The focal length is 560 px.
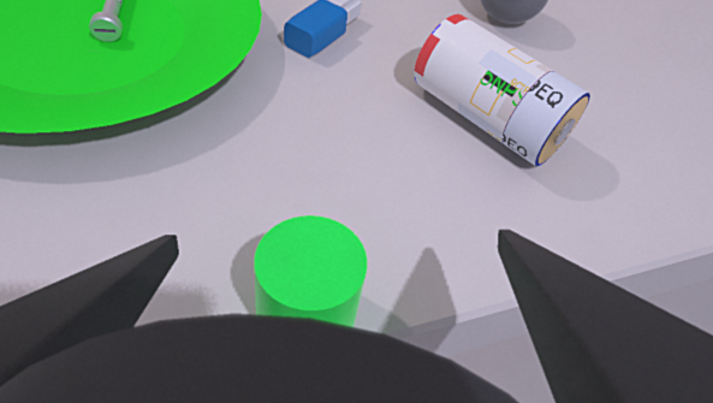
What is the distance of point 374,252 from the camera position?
0.182 metres

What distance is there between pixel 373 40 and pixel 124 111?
0.386ft

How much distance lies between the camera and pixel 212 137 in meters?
0.206

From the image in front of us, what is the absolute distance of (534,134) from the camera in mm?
197

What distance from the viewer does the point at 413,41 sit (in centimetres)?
26.0

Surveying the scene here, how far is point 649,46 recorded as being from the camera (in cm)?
28.5

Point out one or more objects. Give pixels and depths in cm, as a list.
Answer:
- battery (499, 88): 20.1 cm
- plate (33, 39): 22.3 cm
- cylinder (310, 271): 14.2 cm
- plug (320, 23): 23.7 cm
- bolt (107, 19): 21.9 cm

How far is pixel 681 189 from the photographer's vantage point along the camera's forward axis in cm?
21.8

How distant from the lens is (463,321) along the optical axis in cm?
17.2

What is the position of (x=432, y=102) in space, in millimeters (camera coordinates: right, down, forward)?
(32, -42, 233)

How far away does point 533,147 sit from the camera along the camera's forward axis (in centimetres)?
19.9

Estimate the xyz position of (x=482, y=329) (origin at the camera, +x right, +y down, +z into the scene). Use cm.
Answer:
(4.1, 4.2, 18.2)
